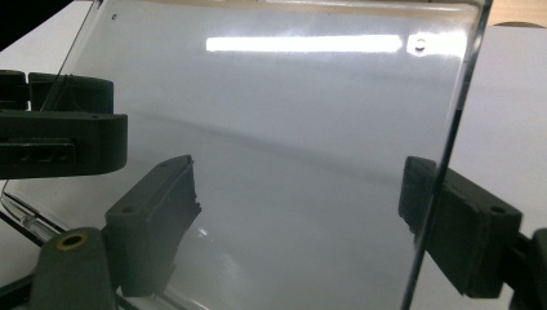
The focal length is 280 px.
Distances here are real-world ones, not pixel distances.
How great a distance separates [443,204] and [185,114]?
7.36 inches

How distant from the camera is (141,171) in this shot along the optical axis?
0.624 feet

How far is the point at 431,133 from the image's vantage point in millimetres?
166

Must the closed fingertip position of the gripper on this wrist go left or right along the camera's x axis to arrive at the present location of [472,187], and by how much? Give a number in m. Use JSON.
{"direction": "right", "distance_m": 0.044}

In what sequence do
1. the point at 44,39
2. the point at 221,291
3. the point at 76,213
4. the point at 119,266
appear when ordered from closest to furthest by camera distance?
the point at 119,266 < the point at 221,291 < the point at 76,213 < the point at 44,39

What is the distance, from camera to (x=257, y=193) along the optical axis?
0.537ft

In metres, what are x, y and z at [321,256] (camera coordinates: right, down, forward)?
(0.024, 0.050, 0.137)

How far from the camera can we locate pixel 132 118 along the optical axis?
0.226 meters

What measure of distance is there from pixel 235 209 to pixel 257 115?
2.87 inches

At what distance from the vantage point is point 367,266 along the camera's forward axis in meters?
0.130

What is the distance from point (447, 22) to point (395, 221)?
0.181 m

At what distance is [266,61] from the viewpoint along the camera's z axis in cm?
23.6

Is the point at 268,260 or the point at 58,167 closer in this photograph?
the point at 58,167

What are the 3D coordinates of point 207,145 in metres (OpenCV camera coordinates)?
(-0.045, -0.006, 0.193)

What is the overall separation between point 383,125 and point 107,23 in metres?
0.347

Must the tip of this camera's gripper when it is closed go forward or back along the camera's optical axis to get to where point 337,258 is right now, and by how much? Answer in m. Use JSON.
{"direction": "forward", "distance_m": 0.022}

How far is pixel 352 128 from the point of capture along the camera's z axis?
179 millimetres

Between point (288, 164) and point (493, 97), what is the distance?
0.135 metres

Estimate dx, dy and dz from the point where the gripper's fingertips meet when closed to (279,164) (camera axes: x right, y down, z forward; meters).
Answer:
(-0.005, 0.000, 0.060)

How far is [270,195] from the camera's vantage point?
0.162 m

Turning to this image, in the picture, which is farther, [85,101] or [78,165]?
[85,101]

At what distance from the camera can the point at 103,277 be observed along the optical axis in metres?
0.050

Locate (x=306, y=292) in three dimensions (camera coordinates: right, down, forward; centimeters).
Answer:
(1.5, 6.3, 12.9)

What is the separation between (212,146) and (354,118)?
0.097 meters

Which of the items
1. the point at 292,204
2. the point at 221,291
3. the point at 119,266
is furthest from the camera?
the point at 292,204

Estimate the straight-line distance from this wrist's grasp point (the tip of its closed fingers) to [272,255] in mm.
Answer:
53
